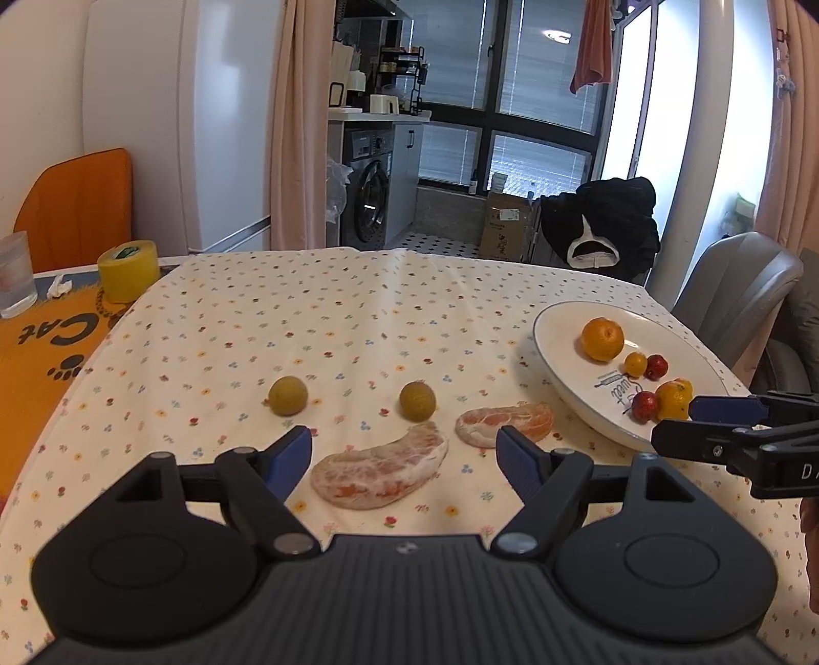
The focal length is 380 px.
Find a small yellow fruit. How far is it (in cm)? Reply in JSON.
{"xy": [288, 393], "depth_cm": 24.5}
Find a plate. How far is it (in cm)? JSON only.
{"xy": [598, 391], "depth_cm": 29.9}
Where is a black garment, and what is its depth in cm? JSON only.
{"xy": [618, 208], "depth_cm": 104.3}
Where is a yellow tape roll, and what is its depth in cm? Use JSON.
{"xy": [129, 268], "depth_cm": 34.0}
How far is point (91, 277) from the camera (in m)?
0.399
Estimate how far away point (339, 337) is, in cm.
33.5
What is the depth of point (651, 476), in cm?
7.8
